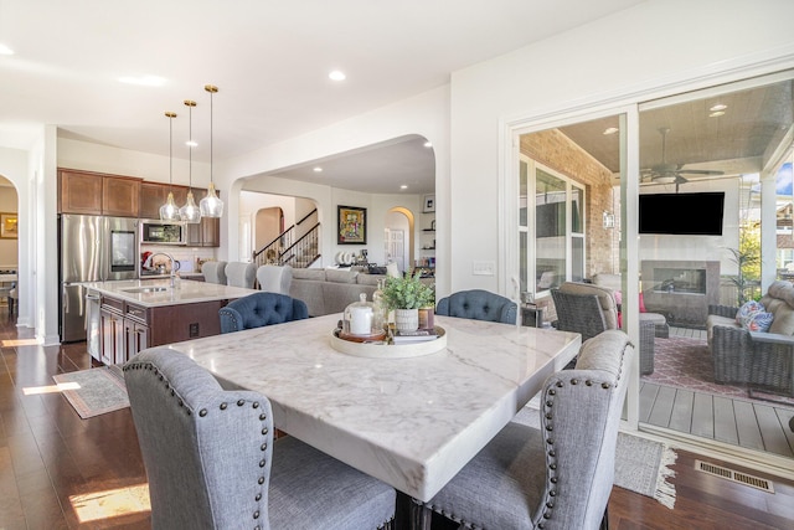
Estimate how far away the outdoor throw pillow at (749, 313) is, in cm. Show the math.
Opposite edges: (736, 322), (760, 302)
Physical size: about 19.1 cm
Size in the image = sqrt((760 - 736)^2 + (322 - 302)^2) = 31 px
Focal length: about 390 px
Distance = focal length * physical size / size in the image = 390 * 19.1 / 31 = 240.3 cm
